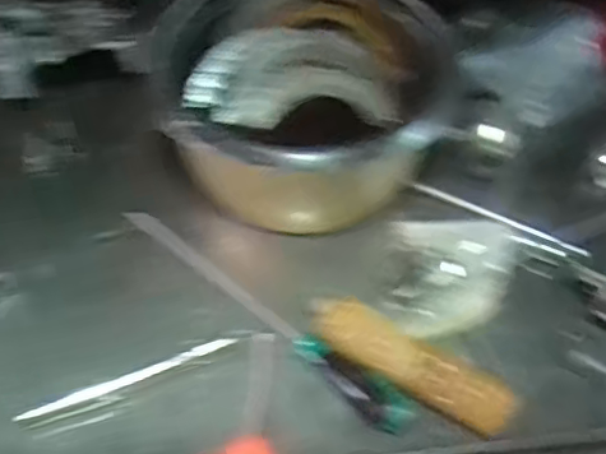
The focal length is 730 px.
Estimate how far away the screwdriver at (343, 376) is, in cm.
66.6
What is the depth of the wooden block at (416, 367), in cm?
62.6
